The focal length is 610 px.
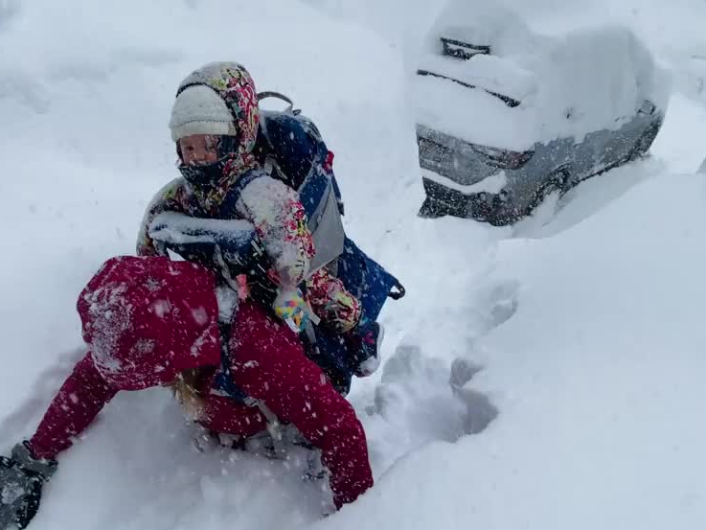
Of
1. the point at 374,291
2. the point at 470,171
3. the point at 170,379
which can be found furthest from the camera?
the point at 470,171

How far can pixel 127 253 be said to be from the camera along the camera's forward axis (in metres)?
2.95

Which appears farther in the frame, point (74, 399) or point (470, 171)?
point (470, 171)

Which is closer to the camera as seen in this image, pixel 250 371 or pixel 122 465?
pixel 250 371

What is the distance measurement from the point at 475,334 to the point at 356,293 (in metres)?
0.88

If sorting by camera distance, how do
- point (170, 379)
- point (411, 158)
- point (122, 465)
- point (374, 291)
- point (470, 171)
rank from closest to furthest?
point (170, 379) < point (122, 465) < point (374, 291) < point (470, 171) < point (411, 158)

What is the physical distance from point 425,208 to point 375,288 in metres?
2.81

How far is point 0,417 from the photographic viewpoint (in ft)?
6.69

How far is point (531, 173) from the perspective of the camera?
5.09 m

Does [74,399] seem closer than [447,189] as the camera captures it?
Yes

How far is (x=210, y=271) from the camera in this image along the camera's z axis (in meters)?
1.80

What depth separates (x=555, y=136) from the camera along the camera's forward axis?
502cm

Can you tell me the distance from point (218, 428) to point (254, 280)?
68 cm

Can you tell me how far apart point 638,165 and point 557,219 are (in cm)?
111

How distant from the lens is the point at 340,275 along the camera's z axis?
8.36 feet

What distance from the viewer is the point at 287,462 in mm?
2316

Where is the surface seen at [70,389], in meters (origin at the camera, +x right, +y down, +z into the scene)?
(-0.93, 0.41, 1.91)

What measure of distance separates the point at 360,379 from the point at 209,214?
1.65 metres

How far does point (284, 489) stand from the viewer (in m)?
2.22

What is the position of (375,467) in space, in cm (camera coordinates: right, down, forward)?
(9, 82, 249)

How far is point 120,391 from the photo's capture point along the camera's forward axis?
2317 millimetres

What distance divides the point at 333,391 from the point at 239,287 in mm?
458

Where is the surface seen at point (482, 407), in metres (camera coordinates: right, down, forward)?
(0.45, 0.50, 2.21)
